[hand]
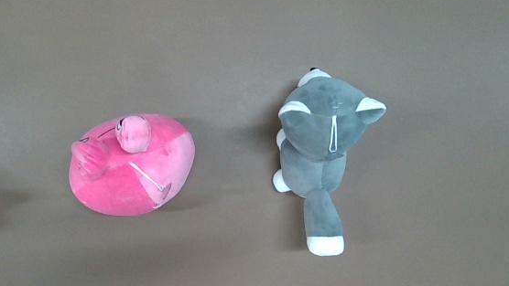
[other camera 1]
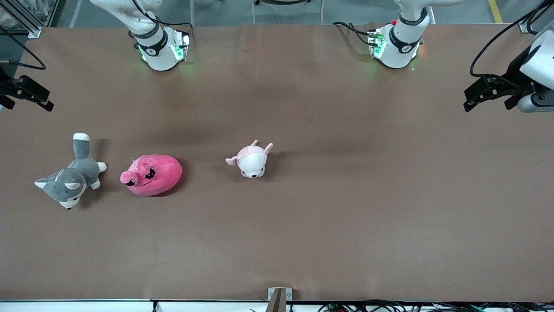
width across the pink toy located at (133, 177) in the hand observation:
6.8 inches
